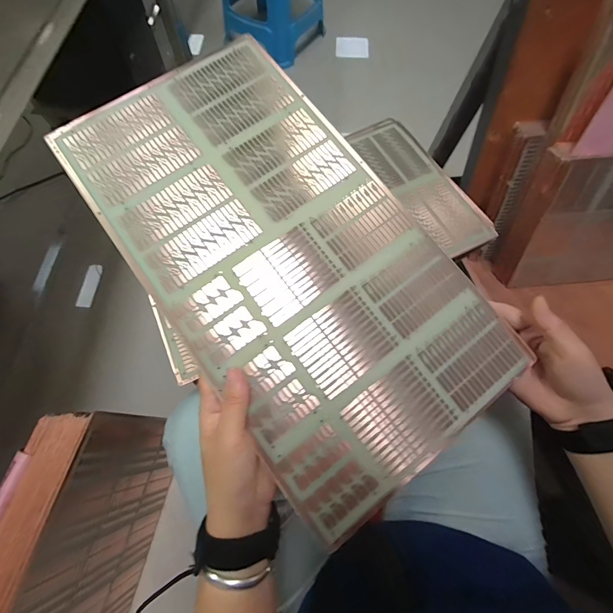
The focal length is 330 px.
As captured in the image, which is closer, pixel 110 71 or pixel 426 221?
pixel 426 221

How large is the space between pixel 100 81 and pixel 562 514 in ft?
4.677

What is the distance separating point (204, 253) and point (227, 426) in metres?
0.155

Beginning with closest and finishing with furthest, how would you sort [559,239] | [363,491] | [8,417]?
[363,491] < [559,239] < [8,417]

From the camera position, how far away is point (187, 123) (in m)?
0.323

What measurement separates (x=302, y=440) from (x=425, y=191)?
385 mm

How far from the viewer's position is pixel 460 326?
314 millimetres

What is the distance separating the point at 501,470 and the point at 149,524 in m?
0.695

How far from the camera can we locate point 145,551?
0.718 metres

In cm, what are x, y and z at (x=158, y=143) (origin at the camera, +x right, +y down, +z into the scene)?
(-15.2, -16.7, 31.7)

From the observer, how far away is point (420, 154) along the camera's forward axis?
0.507m

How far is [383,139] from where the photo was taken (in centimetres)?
51.4

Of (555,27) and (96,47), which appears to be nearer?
(555,27)

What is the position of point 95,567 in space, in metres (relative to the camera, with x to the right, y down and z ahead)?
(-0.352, 0.432, 0.553)

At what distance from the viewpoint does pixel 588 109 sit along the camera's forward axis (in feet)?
1.592

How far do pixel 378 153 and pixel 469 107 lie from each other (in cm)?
28.7

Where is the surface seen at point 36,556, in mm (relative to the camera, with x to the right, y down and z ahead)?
(-344, 316, 418)

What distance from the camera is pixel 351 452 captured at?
0.281 m

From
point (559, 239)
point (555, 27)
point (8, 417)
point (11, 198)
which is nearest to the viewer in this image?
point (555, 27)

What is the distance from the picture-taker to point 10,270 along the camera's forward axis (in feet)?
3.487

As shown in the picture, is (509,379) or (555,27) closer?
(509,379)

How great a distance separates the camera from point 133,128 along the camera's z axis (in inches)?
12.51

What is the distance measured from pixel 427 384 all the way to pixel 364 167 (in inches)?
8.67
